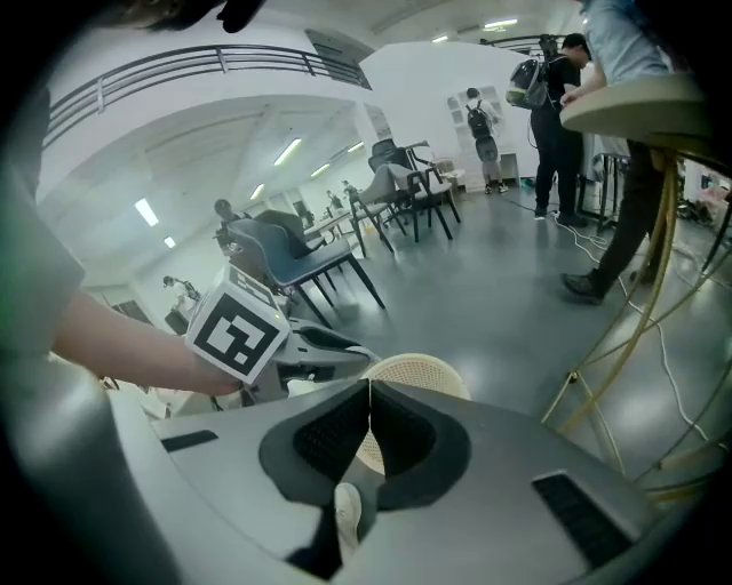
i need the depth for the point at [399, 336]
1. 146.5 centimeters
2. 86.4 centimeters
2
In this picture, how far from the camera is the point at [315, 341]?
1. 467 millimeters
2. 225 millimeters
2
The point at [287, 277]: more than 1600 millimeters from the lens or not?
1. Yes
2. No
2
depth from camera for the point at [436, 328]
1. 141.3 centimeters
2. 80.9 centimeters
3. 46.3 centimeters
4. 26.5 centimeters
2
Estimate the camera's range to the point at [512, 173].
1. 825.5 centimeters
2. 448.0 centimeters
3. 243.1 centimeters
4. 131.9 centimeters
3
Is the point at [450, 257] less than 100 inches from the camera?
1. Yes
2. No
1
